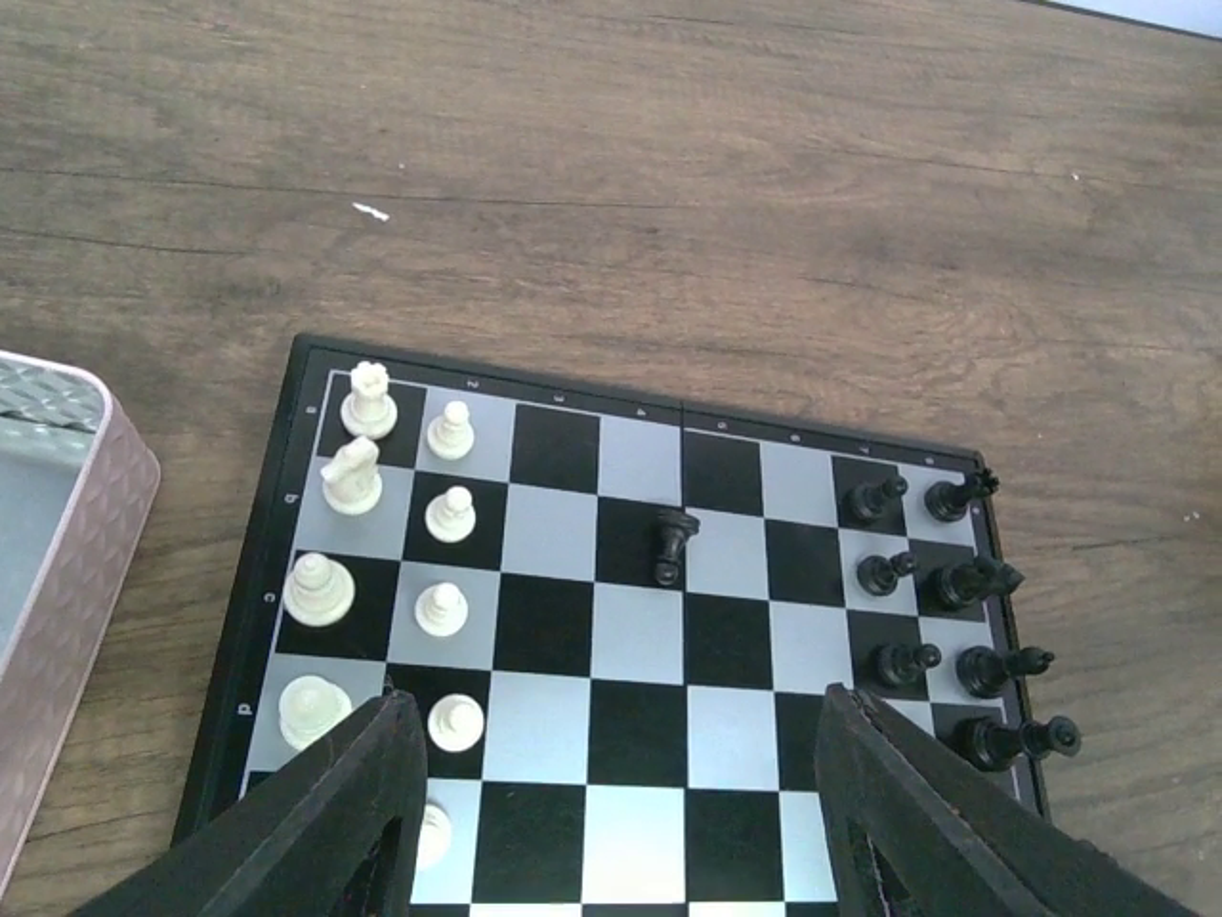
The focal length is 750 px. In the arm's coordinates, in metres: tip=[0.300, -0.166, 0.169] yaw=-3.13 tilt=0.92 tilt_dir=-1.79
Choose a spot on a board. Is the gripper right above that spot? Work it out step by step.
Board: at (638, 774)
Spot straight below the gripper: (482, 786)
Gap right in the picture ≈ 0.048 m
Gap up in the picture ≈ 0.004 m
Picture right, in the arm's axes = (cos(yaw), sin(yaw)) = (cos(-3.13), sin(-3.13)) = (-1.000, -0.012)
Picture up, in the arm's axes = (-sin(yaw), cos(yaw)) = (0.012, -1.000)
Move = gap right × picture right + gap up × picture up = 0.048 × (-1.000, -0.012) + 0.004 × (0.012, -1.000) = (-0.048, -0.005) m
Goal = tip + move = (0.300, -0.166) + (-0.048, -0.005) = (0.252, -0.171) m
Length of the move = √((-0.048)² + (-0.005)²) = 0.048 m
Lined up (within 0.02 m)? 0.048 ≥ 0.02, so no
